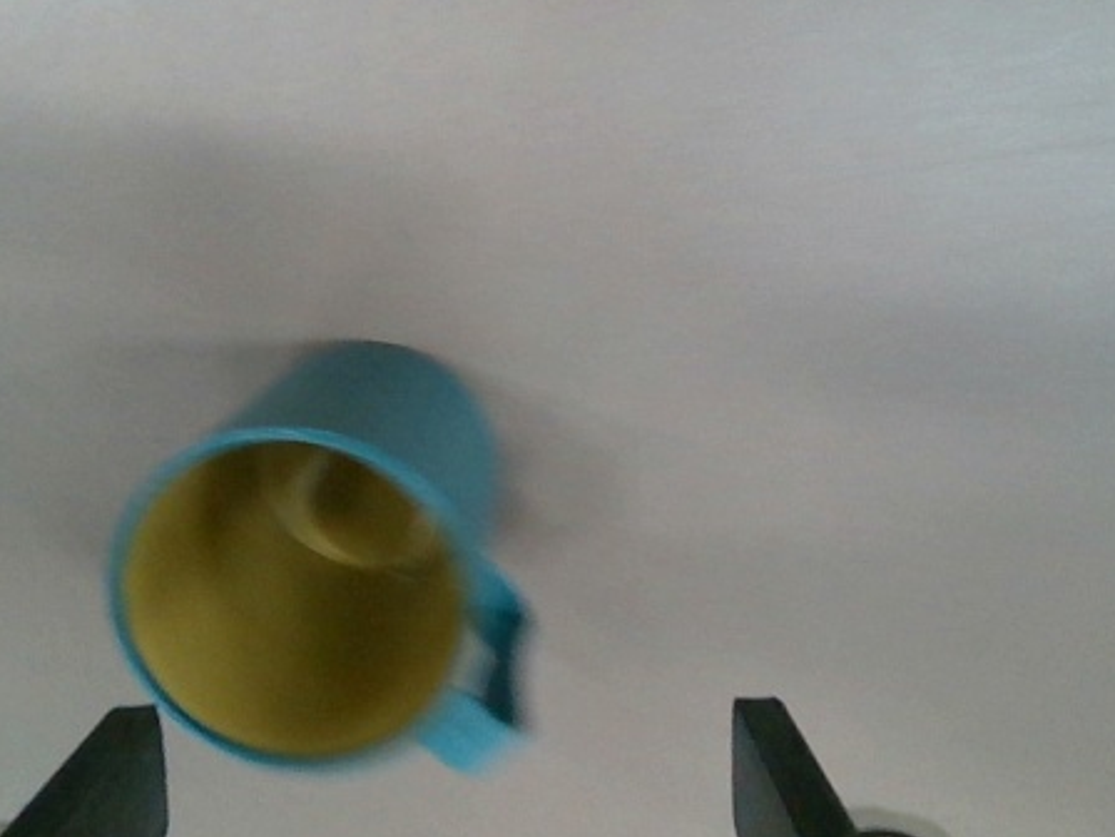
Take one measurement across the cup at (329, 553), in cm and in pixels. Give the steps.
True size ≈ 8.5 cm
Opposite edges: (113, 548), (486, 558)
Size in pixels = sqrt((486 - 113)^2 + (558 - 548)^2) = 373 px
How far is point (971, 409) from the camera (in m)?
0.284
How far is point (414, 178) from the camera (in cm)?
27.8
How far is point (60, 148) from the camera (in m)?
0.284
